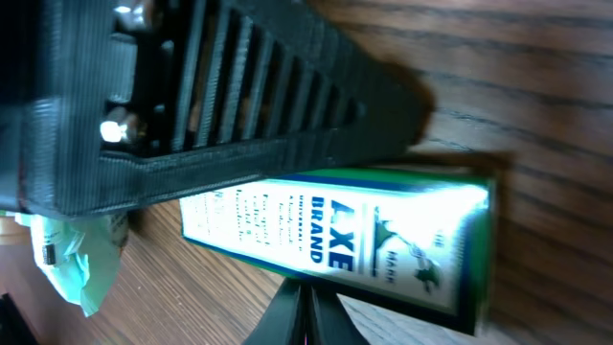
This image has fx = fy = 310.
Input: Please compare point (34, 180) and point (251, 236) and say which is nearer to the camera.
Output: point (34, 180)
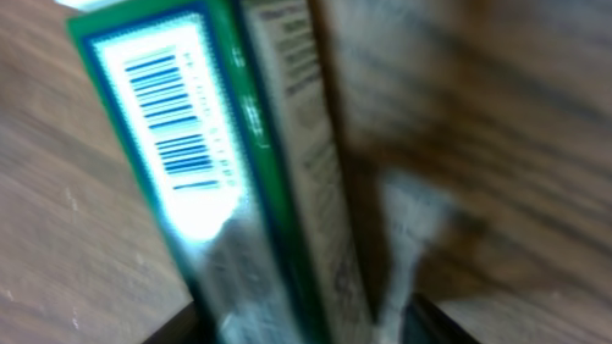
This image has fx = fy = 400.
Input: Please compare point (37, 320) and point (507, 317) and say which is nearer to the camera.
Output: point (507, 317)
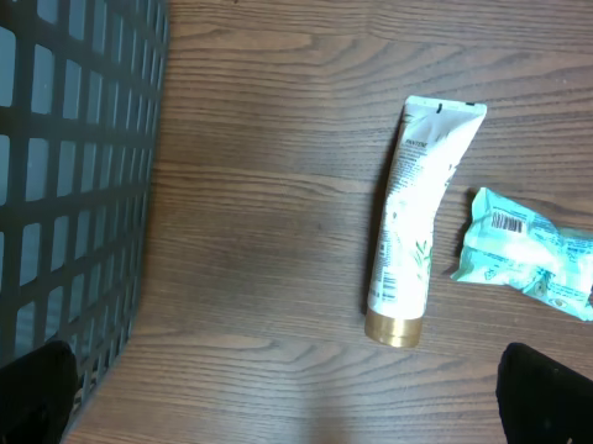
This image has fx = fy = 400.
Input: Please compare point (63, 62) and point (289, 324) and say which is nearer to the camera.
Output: point (63, 62)
